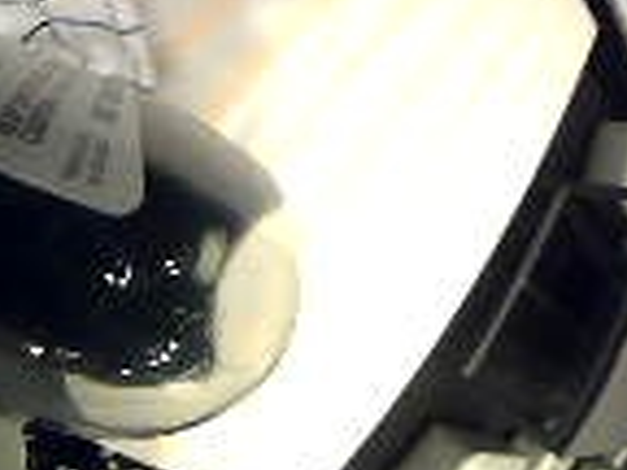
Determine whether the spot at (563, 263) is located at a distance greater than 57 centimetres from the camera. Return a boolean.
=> True
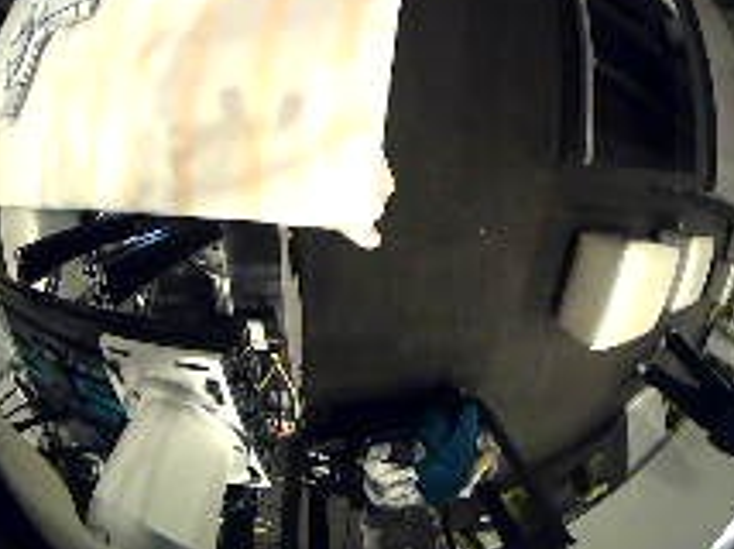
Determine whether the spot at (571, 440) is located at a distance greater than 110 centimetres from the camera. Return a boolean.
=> True
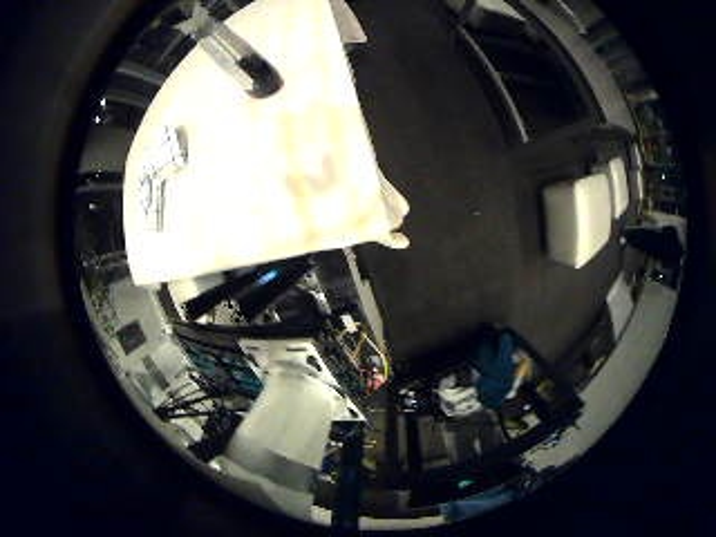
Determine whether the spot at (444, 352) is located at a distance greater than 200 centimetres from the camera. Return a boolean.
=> False
